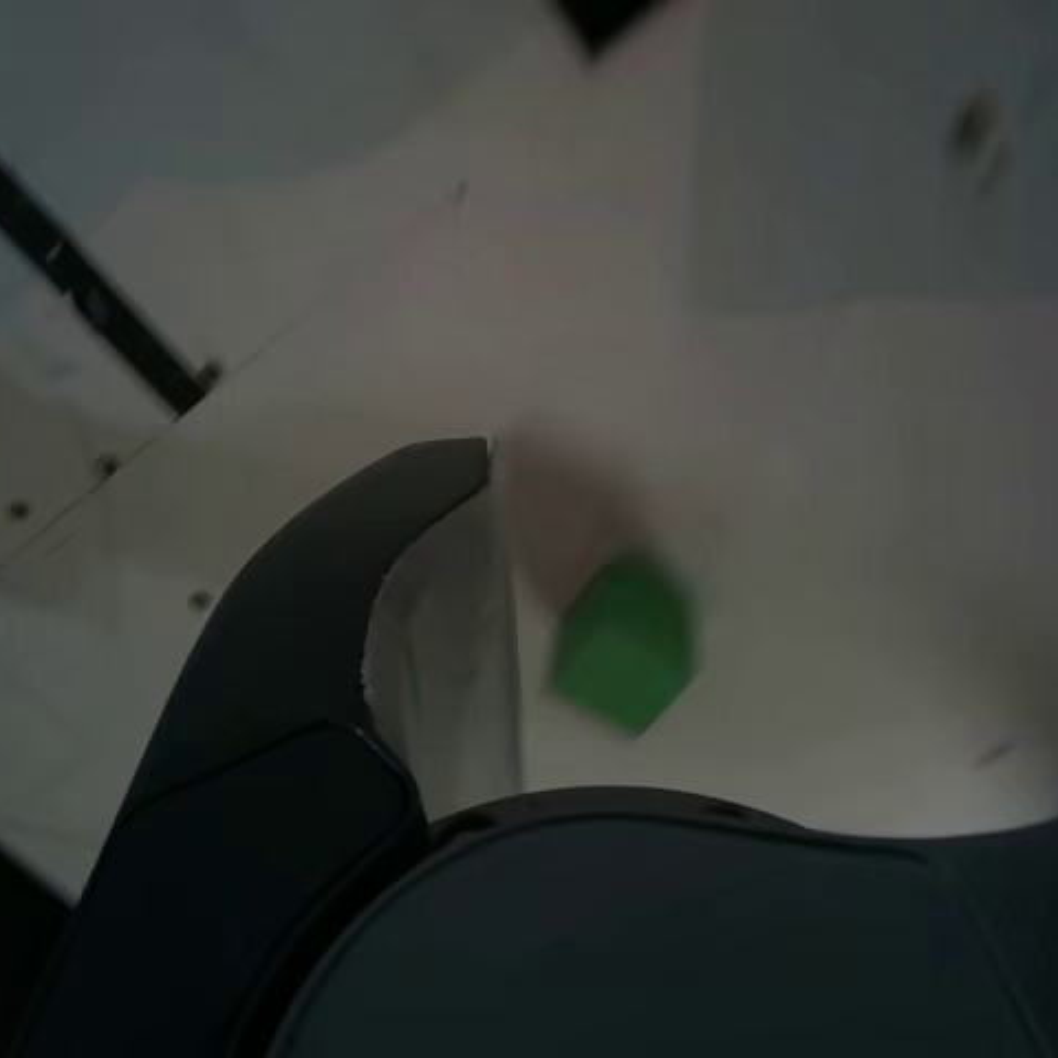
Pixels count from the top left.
1. Judging by the image, how wide do you think the green cube is (cm)? Just the number.
5.1
2. Quick one: depth of the green cube (cm)? Just the number.
29.3
